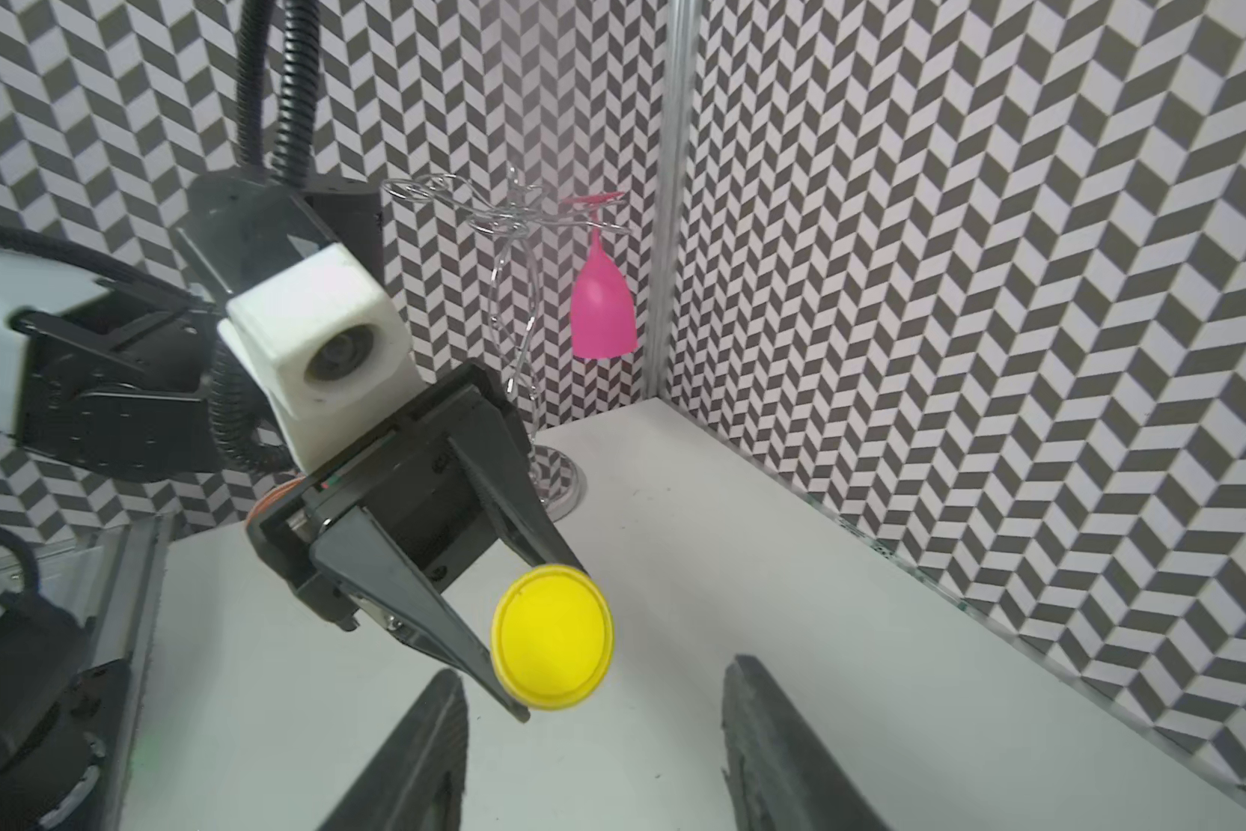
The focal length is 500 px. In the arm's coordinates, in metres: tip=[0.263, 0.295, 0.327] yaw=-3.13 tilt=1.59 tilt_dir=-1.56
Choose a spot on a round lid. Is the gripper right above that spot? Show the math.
Round lid: pixel (551, 638)
Where the gripper would land: below the image
Gap right in the image ≈ -0.007 m
Gap up in the image ≈ 0.032 m
Image right, in the arm's axes = (cos(yaw), sin(yaw)) = (cos(-3.13), sin(-3.13)) = (-1.000, -0.012)
Image up, in the arm's axes = (-sin(yaw), cos(yaw)) = (0.012, -1.000)
Move = gap right · image right + gap up · image up = -0.007 · (-1.000, -0.012) + 0.032 · (0.012, -1.000) = (0.007, -0.032) m
New position = tip + move = (0.263, 0.295) + (0.007, -0.032) = (0.270, 0.263) m
Distance to move = √(0.007² + (-0.032)²) = 0.033 m
Lined up (within 0.02 m)? 0.033 ≥ 0.02, so no
